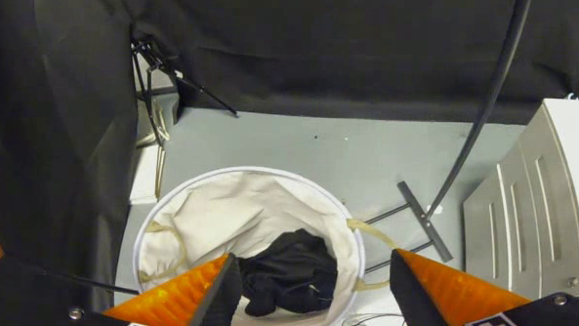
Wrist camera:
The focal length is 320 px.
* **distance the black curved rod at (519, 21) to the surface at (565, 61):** 845 mm
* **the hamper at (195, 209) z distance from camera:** 684 mm
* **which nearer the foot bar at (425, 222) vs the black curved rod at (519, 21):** the black curved rod
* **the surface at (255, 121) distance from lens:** 1278 mm
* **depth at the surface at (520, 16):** 239 mm
